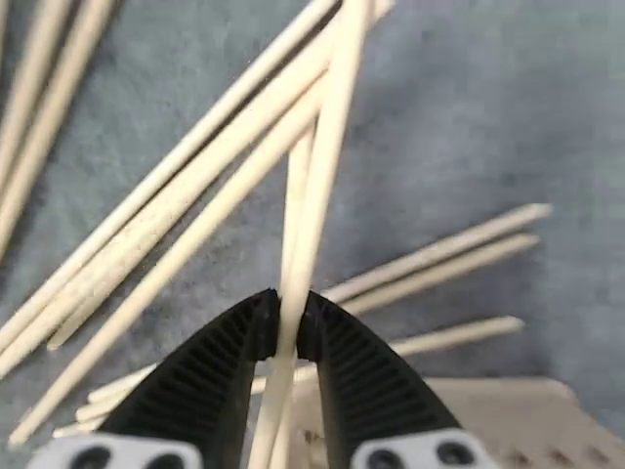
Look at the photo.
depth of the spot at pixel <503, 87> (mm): 179
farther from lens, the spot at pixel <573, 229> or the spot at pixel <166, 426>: spot at pixel <573, 229>
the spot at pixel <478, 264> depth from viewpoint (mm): 194
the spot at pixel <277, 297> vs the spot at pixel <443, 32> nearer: spot at pixel <277, 297>
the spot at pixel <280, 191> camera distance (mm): 171
